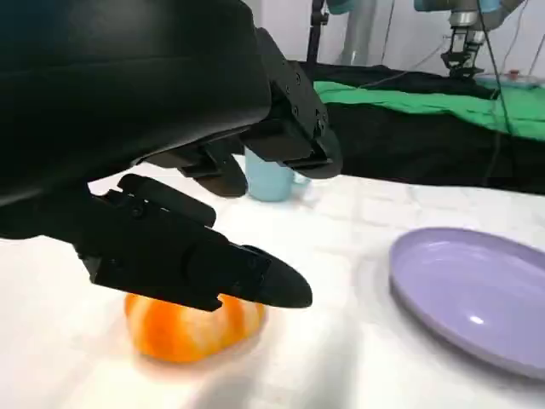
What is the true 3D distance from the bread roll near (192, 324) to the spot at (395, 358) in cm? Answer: approx 15.6 cm
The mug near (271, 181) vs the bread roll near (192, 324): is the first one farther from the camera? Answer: Yes.
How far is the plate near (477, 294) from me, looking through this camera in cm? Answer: Looks like 32.5 cm.
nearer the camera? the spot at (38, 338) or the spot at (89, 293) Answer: Should be the spot at (38, 338).
